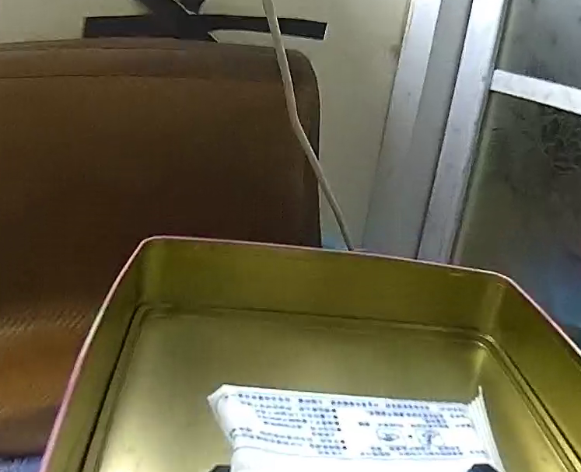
<question>closer one? the point at 491,242 / the point at 6,10
Return JSON.</question>
<answer>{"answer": "point at 6,10"}</answer>
<question>How far would I have to move to get from the point at 491,242 to the point at 6,10 in a straight line in inches? Return JSON.</question>
<answer>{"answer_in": 20.1}</answer>
<question>how far away is the point at 421,208 from the point at 41,337
Measure in inches. Return JSON.</question>
<answer>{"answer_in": 16.7}</answer>
<question>What's the distance between the point at 440,34 and the point at 12,127 in inches? Return JSON.</question>
<answer>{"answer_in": 16.6}</answer>
<question>If you measured from the camera, would the point at 12,127 or the point at 352,322 be closer? Return JSON.</question>
<answer>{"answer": "point at 12,127"}</answer>
